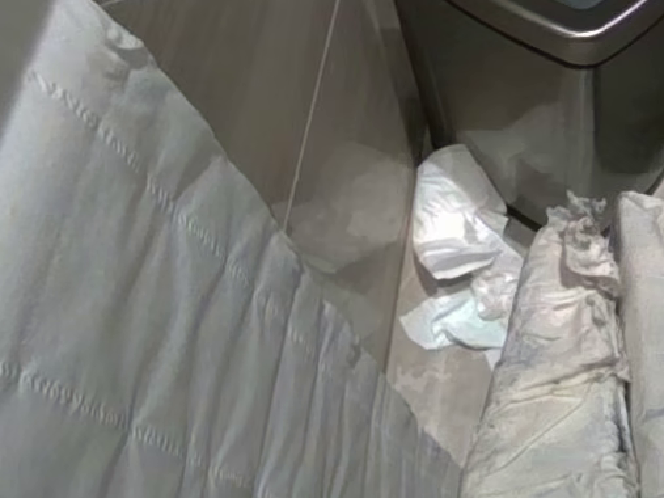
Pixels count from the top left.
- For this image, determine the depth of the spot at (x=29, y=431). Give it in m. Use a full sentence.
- The distance between the lens and the spot at (x=29, y=431) is 0.166 m.
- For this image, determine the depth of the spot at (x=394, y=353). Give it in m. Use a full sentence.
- The distance between the lens and the spot at (x=394, y=353) is 0.775 m.
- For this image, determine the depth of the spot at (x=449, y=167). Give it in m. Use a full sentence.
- The distance between the lens and the spot at (x=449, y=167) is 0.796 m.
